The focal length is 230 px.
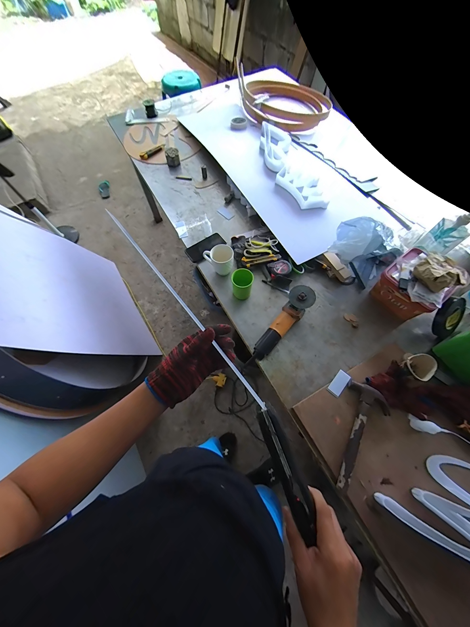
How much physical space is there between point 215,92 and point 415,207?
55.53 inches

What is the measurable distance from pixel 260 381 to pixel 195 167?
125.1 centimetres

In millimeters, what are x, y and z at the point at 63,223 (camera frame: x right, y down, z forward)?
(-1479, -775, 1956)

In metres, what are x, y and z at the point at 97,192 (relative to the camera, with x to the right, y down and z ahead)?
(-1.272, -1.121, 2.092)

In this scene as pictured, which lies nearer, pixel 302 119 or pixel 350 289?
pixel 350 289

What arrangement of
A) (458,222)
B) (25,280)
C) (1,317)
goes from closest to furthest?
(458,222) → (1,317) → (25,280)

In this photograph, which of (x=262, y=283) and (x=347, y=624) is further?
(x=262, y=283)

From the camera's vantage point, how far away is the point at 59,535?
0.20 meters

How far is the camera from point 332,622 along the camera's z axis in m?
0.27

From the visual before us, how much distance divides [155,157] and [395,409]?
4.913ft

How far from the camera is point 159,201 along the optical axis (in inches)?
42.45

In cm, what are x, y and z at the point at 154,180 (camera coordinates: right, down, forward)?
(-39.8, -65.5, 111.9)

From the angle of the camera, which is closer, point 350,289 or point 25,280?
point 350,289

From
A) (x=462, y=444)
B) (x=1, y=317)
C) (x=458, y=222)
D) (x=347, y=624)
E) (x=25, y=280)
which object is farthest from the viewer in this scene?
(x=25, y=280)

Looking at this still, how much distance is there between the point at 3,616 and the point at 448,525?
861mm

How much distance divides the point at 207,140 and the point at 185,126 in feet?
0.63

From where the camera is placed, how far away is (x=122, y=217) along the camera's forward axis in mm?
1928

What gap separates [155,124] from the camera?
4.317ft

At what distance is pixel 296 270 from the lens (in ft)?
2.85

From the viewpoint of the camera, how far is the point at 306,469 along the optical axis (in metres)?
1.23

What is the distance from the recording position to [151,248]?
1.86 metres

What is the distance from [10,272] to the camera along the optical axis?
0.98 metres

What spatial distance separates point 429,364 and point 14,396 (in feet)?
4.37
